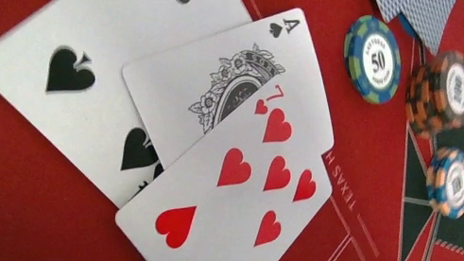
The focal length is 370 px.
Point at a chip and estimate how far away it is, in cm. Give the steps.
Position in the image: (374, 58)
Edges: (373, 17), (373, 102)
Apparent size = 102 - 17 = 85 px
Real size ~ 4.1 cm
Depth = focal length * real size / apparent size = 370 * 4.1 / 85 = 17.8 cm
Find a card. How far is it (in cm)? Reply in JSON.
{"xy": [218, 218], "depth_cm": 13.1}
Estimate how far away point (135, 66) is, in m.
0.113
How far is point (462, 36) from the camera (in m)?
0.242
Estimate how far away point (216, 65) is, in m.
0.129
